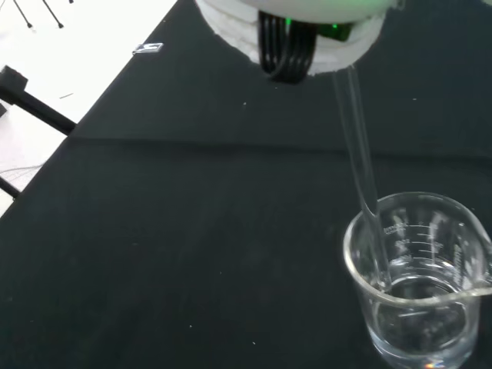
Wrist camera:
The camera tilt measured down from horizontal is 44°.
